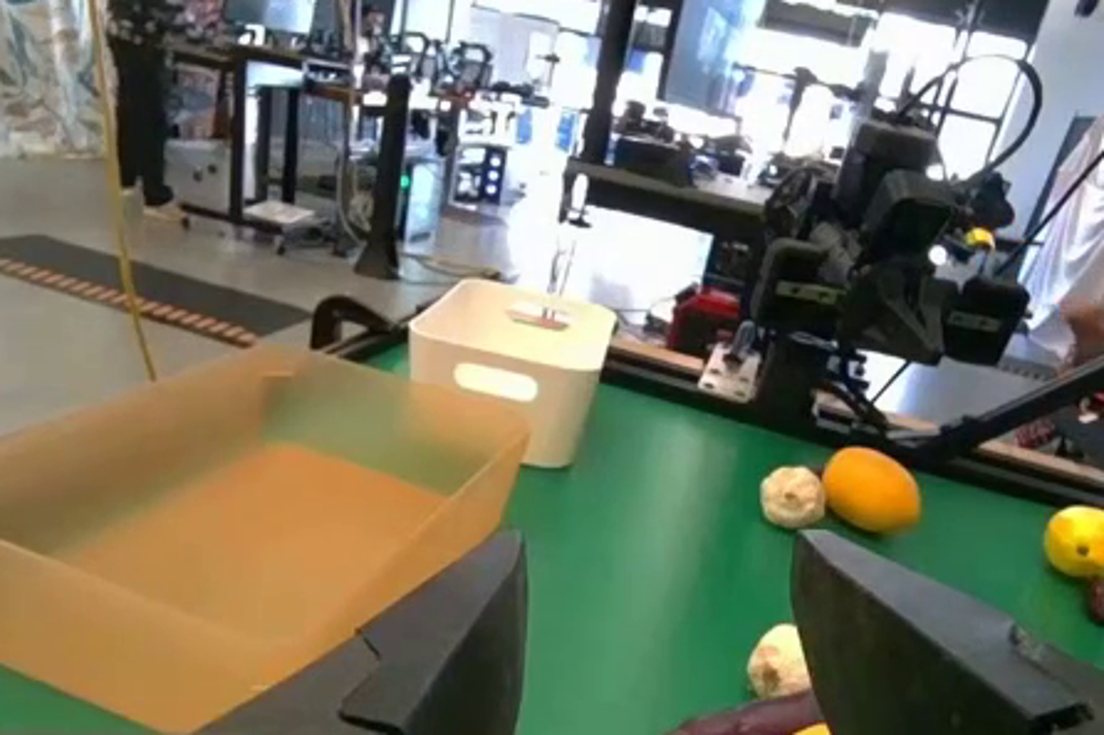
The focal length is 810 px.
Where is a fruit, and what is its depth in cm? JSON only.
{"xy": [872, 493], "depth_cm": 57.7}
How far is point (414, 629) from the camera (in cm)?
7.6
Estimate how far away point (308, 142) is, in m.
4.78
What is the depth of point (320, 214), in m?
4.75
